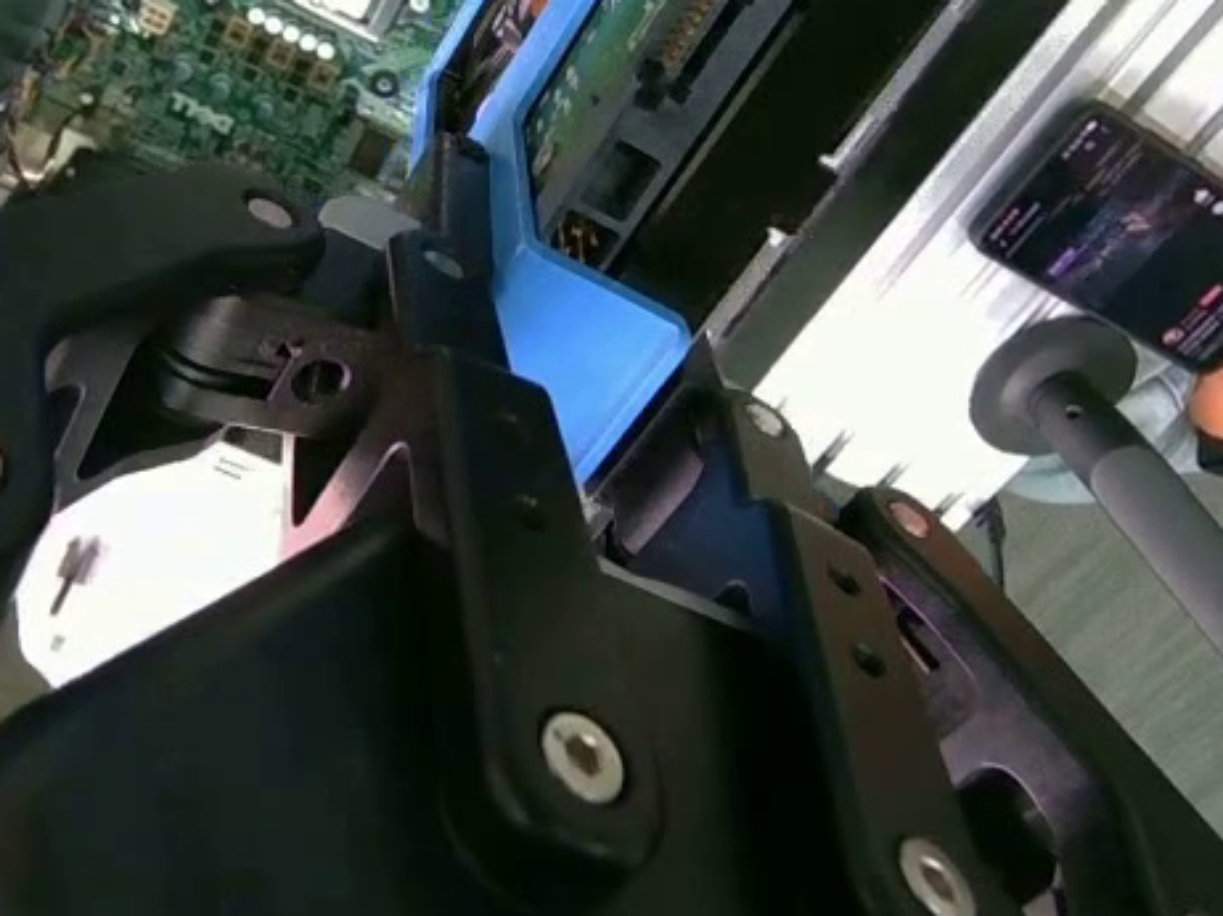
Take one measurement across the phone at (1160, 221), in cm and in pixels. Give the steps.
Real size ≈ 7.9 cm
Edge pixels: (1097, 317), (1197, 167)
Size in the image = √((1197 - 1097)² + (317 - 167)²) = 180 px
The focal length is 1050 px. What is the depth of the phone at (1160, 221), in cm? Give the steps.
Depth = focal length × real size / size in the image = 1050 × 7.9 / 180 = 46.1 cm
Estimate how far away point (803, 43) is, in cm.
12.1
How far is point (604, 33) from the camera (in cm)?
14.3
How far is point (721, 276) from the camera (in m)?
0.136
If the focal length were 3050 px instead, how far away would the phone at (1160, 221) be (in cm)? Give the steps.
Depth = focal length × real size / size in the image = 3050 × 7.9 / 180 = 133.9 cm
